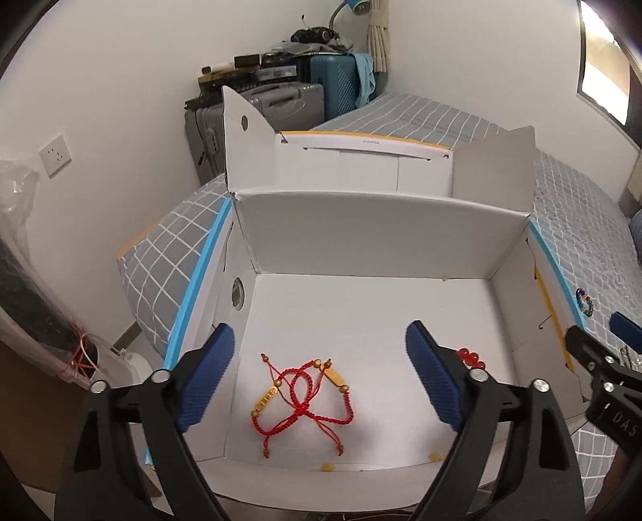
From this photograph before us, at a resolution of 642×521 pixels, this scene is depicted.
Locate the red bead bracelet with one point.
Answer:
(472,358)

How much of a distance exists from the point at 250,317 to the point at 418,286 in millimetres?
205

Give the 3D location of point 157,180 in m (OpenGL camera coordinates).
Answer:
(-0.532, 0.275, -0.653)

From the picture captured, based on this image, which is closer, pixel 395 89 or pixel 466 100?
pixel 466 100

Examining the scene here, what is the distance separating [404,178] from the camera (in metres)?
0.417

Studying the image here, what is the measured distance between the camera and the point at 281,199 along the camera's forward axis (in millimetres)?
218

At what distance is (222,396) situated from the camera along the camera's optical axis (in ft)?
0.612

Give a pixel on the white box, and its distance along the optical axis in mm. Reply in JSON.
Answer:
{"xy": [361, 237], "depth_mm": 251}

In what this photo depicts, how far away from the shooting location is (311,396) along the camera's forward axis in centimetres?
20.6

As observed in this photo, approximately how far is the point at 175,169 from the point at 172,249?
540 mm

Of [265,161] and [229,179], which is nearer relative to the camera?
[229,179]

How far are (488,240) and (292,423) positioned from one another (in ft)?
0.937

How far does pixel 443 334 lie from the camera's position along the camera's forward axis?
0.248 metres

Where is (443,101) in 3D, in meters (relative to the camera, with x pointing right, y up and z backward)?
(0.603, 0.791, -0.902)

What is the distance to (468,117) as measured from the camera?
818 millimetres

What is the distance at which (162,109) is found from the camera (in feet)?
1.763

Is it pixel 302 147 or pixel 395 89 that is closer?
pixel 302 147

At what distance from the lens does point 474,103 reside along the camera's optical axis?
2.650ft

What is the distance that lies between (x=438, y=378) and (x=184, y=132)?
891 mm
